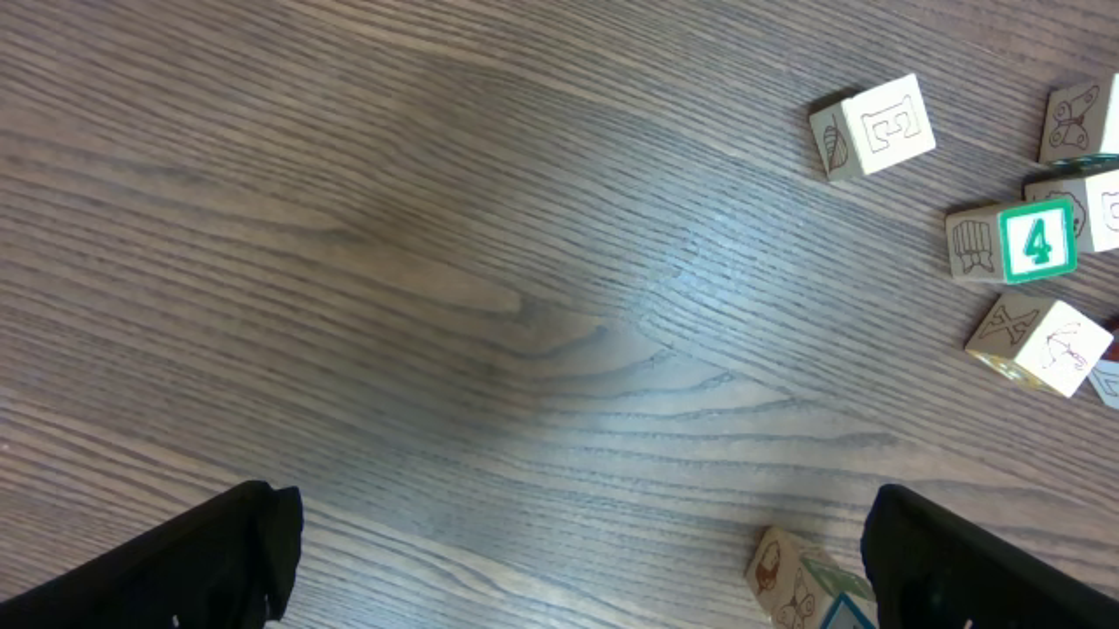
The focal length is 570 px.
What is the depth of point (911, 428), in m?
0.265
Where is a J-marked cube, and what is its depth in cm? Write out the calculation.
Pixel: (871, 131)
Opposite edges: (859, 95), (887, 167)
Apparent size = √((887 − 859)² + (167 − 95)²) = 77 px
True size ≈ 3.0 cm
Depth = focal length × true size ÷ apparent size = 570 × 3.0 ÷ 77 = 22.2 cm
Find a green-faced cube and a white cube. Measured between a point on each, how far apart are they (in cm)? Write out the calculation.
Green-faced cube: pixel (1011, 241), depth ≈ 22.4 cm
White cube: pixel (1090, 191), depth ≈ 22.1 cm
Difference across the image ≈ 3.5 cm
Depth difference = 22.4 − 22.1 = 0.3 cm
Straight-line distance = √(difference across the image² + depth difference²) = √(3.5² + 0.3²) = 3.5 cm
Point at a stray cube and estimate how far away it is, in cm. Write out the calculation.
Pixel: (1081, 114)
Opposite edges: (1078, 86), (1078, 161)
Apparent size = 161 − 86 = 75 px
True size ≈ 3.2 cm
Depth = focal length × true size ÷ apparent size = 570 × 3.2 ÷ 75 = 24.3 cm
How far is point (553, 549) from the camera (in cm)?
26.6
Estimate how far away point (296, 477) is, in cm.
25.8
